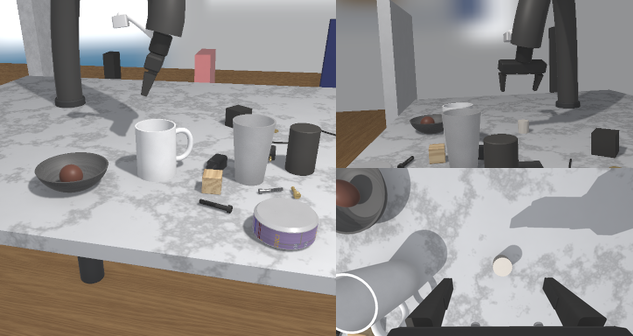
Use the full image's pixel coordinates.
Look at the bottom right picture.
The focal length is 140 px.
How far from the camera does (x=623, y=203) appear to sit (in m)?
0.22

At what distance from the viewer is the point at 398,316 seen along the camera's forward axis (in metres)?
0.26

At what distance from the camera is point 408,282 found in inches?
8.62

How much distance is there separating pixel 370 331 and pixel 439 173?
291 mm

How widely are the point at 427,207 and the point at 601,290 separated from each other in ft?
1.05

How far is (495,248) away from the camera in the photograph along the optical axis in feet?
0.78

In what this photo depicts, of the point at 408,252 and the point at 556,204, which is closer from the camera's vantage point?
the point at 556,204

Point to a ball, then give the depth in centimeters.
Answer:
(346,194), 20.8 centimeters

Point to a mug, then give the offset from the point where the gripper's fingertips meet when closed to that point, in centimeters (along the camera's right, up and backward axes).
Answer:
[384, 290], offset (-13.3, -1.8, -4.2)

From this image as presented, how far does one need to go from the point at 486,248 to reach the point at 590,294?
0.19m

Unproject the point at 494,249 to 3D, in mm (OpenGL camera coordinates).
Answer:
(16, 5, -239)

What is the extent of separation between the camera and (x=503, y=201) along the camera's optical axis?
0.23 meters

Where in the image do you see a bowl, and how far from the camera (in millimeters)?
[366, 202], 238 millimeters

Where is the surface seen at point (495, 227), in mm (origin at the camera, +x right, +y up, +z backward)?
(19, 41, -235)

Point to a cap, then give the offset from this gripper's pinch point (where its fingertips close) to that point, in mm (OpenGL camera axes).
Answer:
(501, 265), offset (14, 8, -79)

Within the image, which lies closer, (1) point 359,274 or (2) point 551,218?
(1) point 359,274

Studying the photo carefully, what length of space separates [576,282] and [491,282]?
140 millimetres

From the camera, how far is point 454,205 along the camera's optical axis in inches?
9.25

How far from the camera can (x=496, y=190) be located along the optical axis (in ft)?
0.75

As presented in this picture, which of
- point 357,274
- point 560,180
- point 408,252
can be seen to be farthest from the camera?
point 408,252

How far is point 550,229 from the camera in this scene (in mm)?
231
